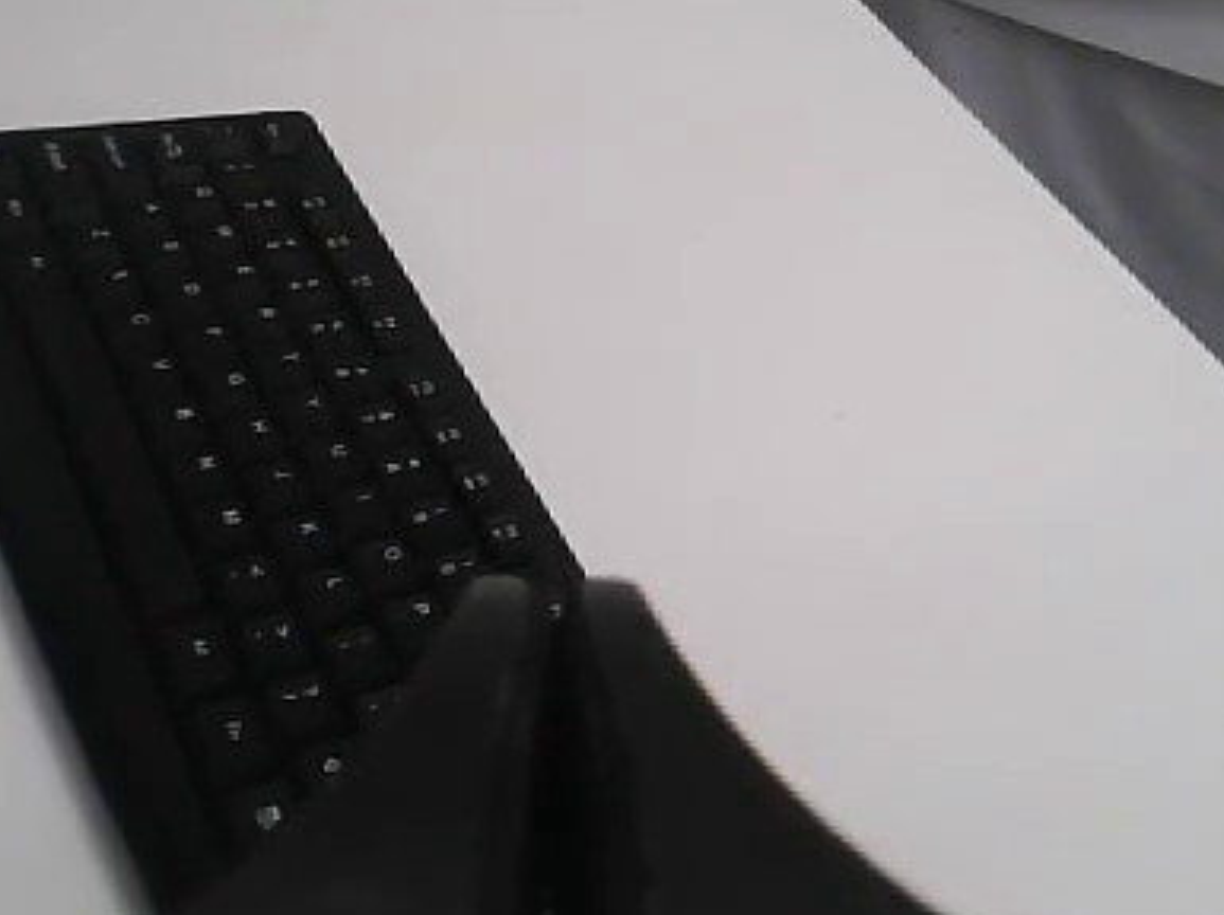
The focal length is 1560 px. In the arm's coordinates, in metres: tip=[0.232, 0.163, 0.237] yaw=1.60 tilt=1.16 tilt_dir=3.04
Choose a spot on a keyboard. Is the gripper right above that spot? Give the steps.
Keyboard: at (249, 478)
Going straight down, the gripper lands: below the picture
Offset right in the picture ≈ -0.004 m
Offset up in the picture ≈ 0.218 m
Picture right, in the arm's axes = (cos(yaw), sin(yaw)) = (cos(1.60), sin(1.60)) = (-0.029, 1.000)
Picture up, in the arm's axes = (-sin(yaw), cos(yaw)) = (-1.000, -0.029)
Move = offset right × picture right + offset up × picture up = -0.004 × (-0.029, 1.000) + 0.218 × (-1.000, -0.029) = (-0.218, -0.010) m
Goal = tip + move = (0.232, 0.163) + (-0.218, -0.010) = (0.014, 0.153) m
Length of the move = √((-0.218)² + (-0.010)²) = 0.218 m
Lined up (within 0.02 m)? 0.218 ≥ 0.02, so no
